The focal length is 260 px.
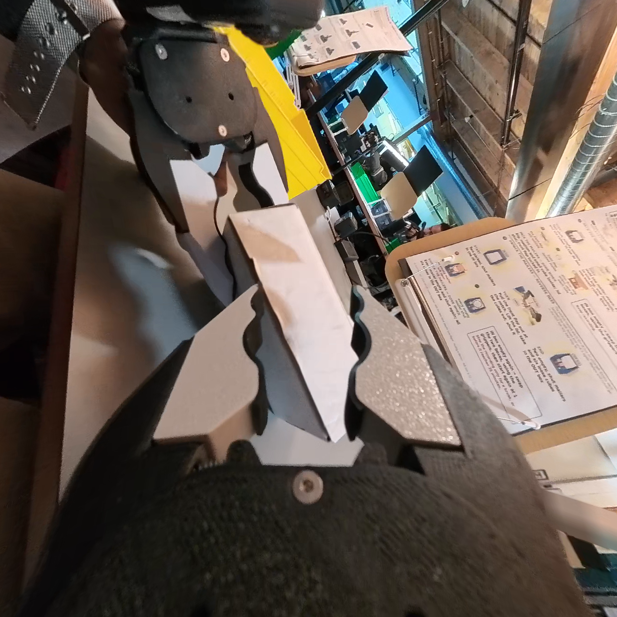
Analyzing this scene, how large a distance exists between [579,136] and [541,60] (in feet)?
4.403

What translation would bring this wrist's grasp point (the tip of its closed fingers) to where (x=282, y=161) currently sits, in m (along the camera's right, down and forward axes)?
(-0.021, -0.103, 0.054)

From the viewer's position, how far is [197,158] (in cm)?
16.5

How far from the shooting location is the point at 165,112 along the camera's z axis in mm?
140

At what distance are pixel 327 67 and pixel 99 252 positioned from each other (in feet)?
3.828

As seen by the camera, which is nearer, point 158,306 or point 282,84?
point 158,306

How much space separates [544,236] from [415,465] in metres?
0.539

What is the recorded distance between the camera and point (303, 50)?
0.966 meters

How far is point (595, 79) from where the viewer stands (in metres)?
2.340

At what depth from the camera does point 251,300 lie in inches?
4.53

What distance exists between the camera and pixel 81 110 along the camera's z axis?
8.54 inches

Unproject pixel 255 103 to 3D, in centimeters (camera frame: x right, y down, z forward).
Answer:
(-3.6, -14.0, 17.6)

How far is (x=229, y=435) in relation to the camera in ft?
0.216

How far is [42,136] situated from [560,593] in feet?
3.459

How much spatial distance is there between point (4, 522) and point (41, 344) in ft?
0.568

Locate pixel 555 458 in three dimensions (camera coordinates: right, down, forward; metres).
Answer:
(4.761, 2.887, 4.997)

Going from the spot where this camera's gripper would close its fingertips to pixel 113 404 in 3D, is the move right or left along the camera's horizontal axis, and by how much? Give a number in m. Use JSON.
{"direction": "left", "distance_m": 0.110}

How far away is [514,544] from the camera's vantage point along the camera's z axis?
46mm

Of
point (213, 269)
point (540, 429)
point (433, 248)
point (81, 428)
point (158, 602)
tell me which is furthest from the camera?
point (433, 248)

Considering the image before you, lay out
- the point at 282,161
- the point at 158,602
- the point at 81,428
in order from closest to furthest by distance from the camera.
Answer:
the point at 158,602 → the point at 81,428 → the point at 282,161

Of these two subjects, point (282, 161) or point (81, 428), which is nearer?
point (81, 428)

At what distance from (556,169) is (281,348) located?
502.7 cm

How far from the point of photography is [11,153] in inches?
24.74

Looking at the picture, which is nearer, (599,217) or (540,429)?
(540,429)

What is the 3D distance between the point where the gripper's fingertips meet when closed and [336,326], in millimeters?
35

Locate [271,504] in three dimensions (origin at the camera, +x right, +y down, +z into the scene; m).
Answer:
(-0.007, 0.036, 0.047)

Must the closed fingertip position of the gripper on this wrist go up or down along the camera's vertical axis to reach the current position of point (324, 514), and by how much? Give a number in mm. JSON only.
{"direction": "down", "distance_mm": 51}
